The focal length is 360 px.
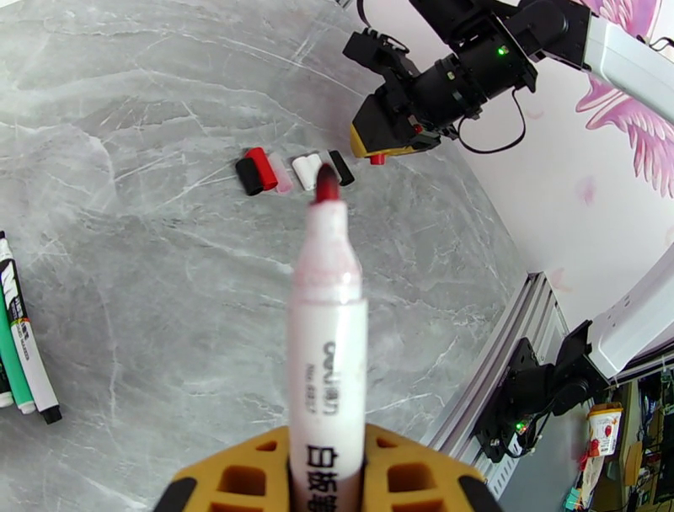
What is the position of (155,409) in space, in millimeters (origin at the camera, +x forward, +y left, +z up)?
(194, 113, -93)

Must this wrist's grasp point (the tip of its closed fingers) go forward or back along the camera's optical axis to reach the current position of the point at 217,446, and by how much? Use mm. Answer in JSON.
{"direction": "forward", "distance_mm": 117}

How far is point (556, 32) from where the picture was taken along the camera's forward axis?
177 millimetres

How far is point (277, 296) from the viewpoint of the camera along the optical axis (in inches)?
10.89

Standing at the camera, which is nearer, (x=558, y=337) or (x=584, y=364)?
(x=584, y=364)

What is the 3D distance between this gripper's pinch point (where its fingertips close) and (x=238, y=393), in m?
0.161

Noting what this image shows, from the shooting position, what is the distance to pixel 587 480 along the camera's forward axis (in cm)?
47.4

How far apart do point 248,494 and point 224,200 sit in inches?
9.61

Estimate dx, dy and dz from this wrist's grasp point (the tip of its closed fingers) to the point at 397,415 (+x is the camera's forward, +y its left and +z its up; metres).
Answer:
(0.208, -0.059, -0.087)

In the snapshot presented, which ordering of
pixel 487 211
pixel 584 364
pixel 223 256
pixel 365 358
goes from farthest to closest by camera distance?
1. pixel 487 211
2. pixel 584 364
3. pixel 223 256
4. pixel 365 358

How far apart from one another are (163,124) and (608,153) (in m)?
0.669

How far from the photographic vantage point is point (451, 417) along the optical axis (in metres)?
0.336

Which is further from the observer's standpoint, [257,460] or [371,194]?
[371,194]

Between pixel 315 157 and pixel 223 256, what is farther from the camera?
pixel 315 157

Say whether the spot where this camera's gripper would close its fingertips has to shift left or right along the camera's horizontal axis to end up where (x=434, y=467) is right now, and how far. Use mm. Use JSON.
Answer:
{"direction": "right", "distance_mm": 20}

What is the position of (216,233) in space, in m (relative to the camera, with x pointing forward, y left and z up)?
(0.266, 0.088, 0.025)

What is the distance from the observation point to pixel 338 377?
0.061m

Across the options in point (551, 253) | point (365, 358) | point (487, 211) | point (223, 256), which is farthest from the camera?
point (551, 253)

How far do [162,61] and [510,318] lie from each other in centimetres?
56.4

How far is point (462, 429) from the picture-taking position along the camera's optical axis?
33.9cm

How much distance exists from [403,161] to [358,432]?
43.1cm

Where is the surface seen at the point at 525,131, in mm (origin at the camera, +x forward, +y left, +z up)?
(518, -345, 237)

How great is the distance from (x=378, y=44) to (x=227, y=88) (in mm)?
164

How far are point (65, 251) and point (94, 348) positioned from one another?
0.071 m

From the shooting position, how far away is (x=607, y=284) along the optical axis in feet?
1.760

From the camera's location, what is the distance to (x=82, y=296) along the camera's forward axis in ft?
0.626

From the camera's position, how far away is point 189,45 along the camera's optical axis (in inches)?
12.50
